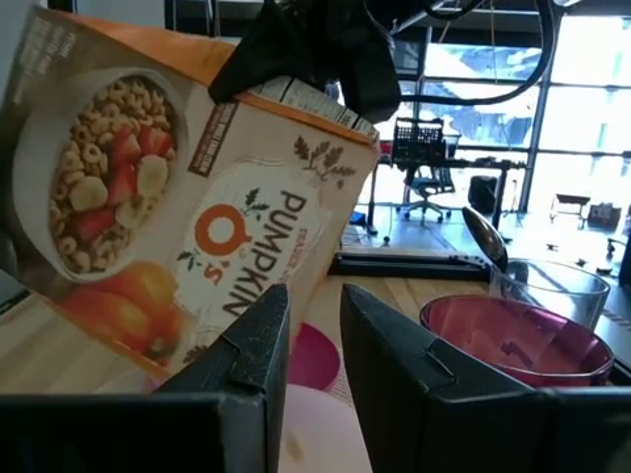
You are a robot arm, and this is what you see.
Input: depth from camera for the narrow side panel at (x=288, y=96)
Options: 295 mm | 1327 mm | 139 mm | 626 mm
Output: 295 mm
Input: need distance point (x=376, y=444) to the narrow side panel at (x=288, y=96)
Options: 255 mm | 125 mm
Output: 255 mm
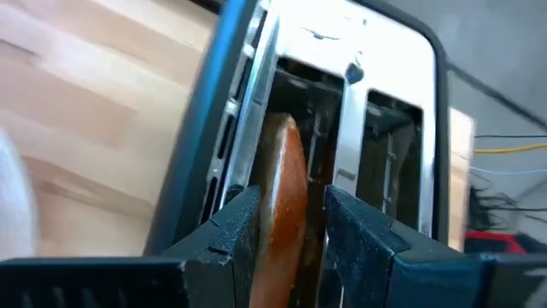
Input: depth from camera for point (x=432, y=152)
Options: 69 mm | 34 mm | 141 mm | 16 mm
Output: 141 mm
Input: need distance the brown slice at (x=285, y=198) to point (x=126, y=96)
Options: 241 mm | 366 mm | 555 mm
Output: 241 mm
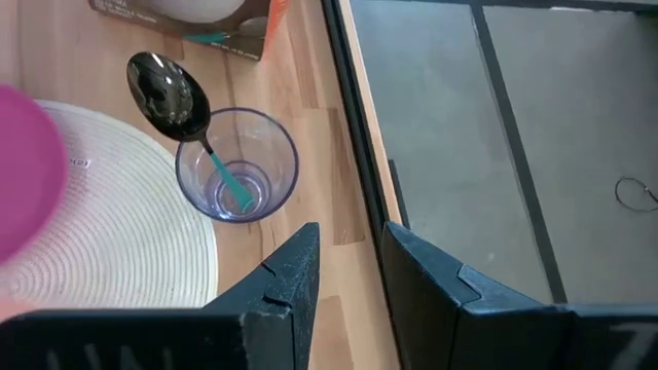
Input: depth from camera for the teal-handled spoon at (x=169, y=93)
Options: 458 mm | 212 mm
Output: 212 mm
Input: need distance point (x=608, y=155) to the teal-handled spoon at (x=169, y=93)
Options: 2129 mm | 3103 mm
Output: 2129 mm
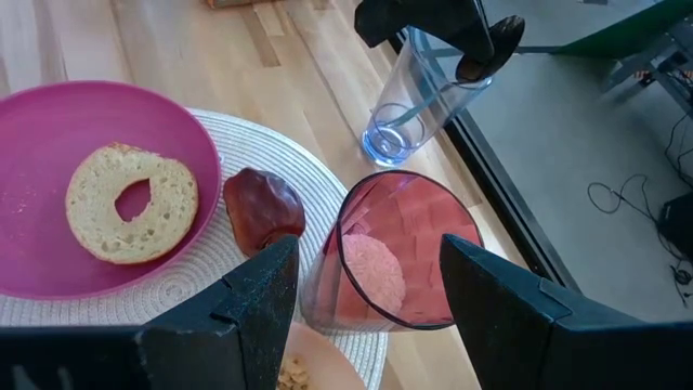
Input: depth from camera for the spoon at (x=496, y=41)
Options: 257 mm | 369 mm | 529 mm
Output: 257 mm
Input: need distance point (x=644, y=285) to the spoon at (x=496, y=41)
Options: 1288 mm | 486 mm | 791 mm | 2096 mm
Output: 2096 mm
